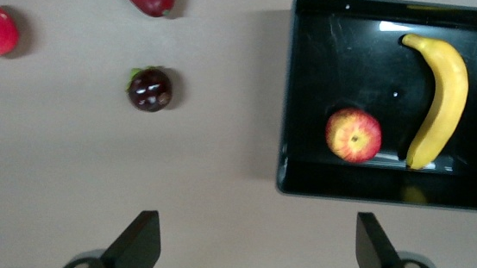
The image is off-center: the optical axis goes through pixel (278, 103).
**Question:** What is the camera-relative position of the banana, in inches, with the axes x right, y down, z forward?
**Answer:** (8.7, -2.0, 17.1)

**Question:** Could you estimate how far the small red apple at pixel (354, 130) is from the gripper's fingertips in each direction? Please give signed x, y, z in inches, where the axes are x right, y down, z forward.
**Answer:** (4.2, -1.1, 10.5)

